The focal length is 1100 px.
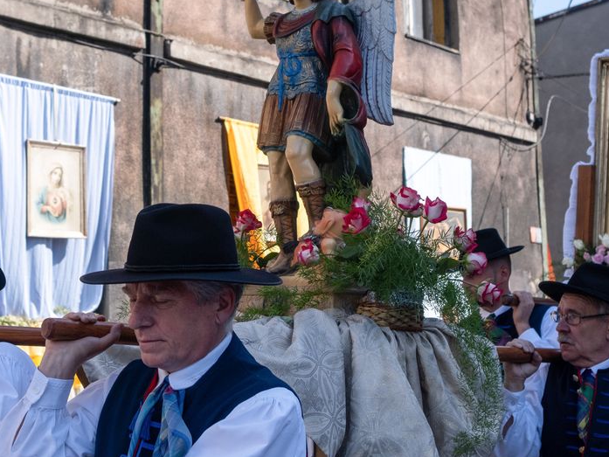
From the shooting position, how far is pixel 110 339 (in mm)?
2663

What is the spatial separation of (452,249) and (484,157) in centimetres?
1193

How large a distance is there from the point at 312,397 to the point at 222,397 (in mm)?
978

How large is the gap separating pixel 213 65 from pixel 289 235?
6.90 metres

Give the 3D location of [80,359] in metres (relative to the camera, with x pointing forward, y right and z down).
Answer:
(2.61, -0.53, 0.31)

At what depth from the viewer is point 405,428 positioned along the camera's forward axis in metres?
3.46

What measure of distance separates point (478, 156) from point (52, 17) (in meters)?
7.47

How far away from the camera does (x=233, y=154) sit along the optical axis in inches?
444

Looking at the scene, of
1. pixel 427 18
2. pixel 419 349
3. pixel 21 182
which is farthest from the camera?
pixel 427 18

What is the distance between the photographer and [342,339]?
3612mm

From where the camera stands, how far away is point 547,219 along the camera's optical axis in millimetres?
23098

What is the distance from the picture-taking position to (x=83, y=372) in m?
3.21

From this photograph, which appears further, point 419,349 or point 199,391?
point 419,349

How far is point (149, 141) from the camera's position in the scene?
1055cm

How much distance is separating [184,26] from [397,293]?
7763 millimetres

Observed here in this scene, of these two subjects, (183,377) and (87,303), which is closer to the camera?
(183,377)

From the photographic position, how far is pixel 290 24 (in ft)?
15.1

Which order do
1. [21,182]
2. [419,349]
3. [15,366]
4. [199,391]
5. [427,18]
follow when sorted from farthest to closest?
1. [427,18]
2. [21,182]
3. [419,349]
4. [15,366]
5. [199,391]

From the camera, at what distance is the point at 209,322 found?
8.29 feet

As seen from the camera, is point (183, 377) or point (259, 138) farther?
point (259, 138)

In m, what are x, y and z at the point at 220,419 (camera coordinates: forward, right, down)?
(2.37, -0.18, 0.41)

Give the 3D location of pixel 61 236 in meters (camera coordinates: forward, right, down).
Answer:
(9.67, -2.14, 0.07)

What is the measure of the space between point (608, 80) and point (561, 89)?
15947 mm
